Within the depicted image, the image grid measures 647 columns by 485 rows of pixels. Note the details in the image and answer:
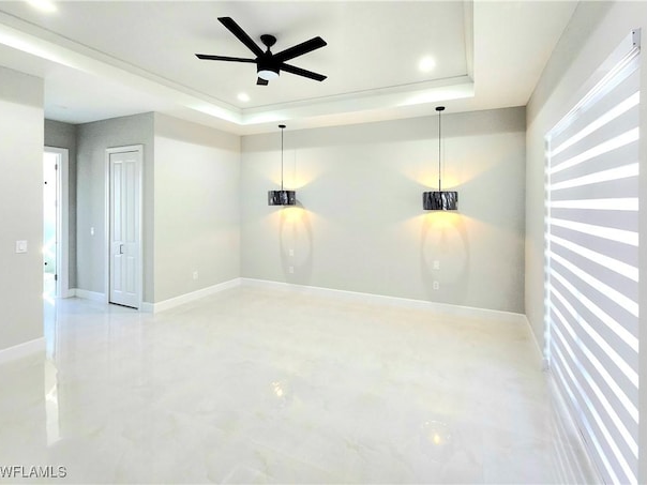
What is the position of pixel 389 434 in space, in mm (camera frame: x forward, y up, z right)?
(2304, -1293, 445)

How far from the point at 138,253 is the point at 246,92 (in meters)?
2.86

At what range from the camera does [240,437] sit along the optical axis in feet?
7.50

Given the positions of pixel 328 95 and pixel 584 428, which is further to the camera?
pixel 328 95

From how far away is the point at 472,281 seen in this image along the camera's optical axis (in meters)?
4.86

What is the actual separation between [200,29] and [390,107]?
2.55 meters

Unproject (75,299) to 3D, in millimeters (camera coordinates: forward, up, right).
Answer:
(5822, -953, -4161)

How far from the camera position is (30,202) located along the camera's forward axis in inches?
144

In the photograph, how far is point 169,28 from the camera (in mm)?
3130

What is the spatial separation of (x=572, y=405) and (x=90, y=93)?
5.68 meters

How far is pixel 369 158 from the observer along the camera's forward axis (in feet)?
18.1

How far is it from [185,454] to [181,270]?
3.82m

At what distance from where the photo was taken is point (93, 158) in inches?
223

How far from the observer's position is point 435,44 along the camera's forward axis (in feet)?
11.0

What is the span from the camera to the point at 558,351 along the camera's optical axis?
9.05ft

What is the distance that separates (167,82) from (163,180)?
4.59ft

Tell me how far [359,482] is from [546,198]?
9.43 feet

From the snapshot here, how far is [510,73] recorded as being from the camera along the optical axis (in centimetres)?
340

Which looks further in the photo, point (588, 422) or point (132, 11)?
point (132, 11)

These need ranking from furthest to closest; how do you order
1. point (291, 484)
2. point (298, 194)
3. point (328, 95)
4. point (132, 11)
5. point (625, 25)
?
point (298, 194) → point (328, 95) → point (132, 11) → point (291, 484) → point (625, 25)

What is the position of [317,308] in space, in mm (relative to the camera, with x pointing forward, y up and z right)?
(5280, -1022, -88)

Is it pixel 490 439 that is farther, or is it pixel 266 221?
pixel 266 221

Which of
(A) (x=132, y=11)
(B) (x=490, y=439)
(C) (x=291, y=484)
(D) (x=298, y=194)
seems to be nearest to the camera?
(C) (x=291, y=484)
